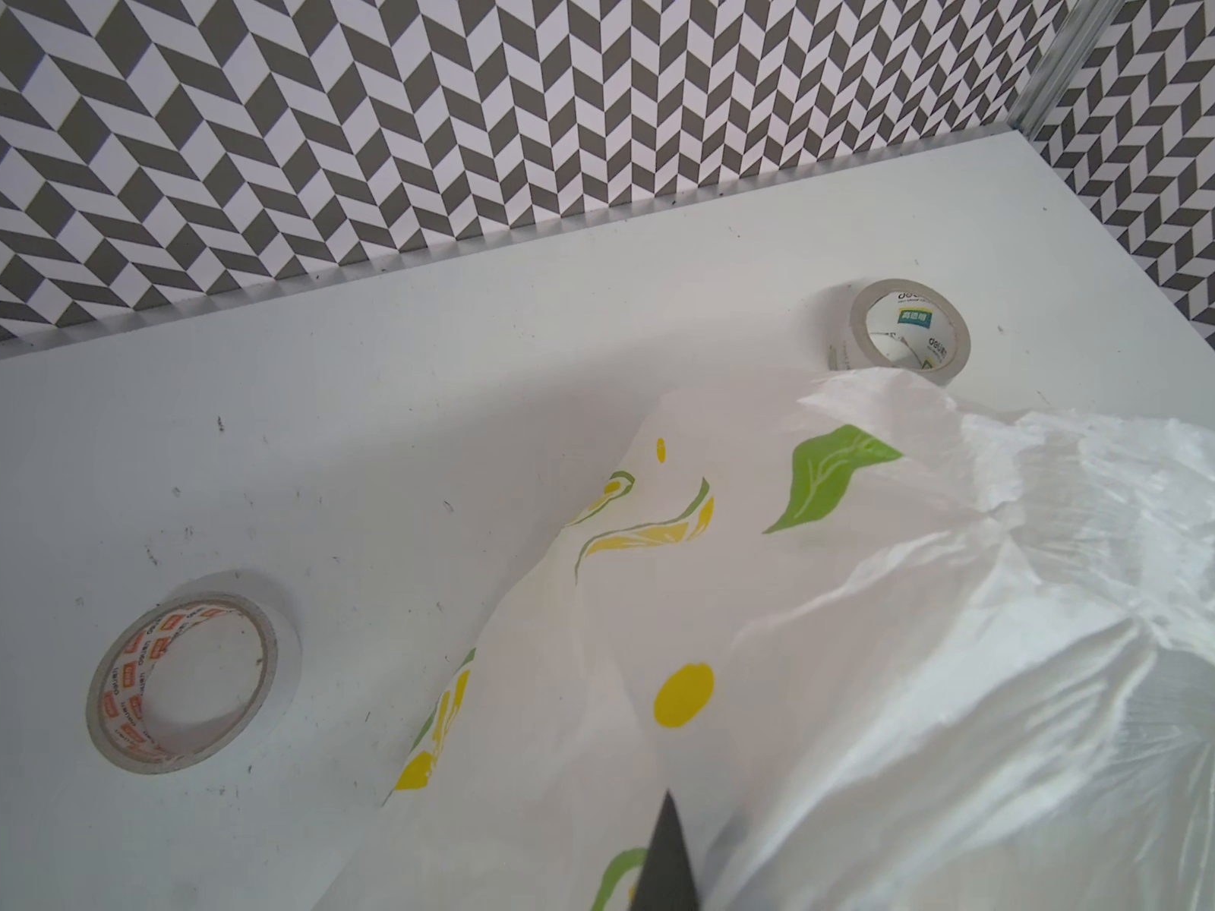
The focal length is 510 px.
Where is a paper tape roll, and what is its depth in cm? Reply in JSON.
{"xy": [908, 327], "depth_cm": 46.7}
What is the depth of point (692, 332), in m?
0.459
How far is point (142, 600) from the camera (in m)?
0.321
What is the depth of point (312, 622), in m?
0.327
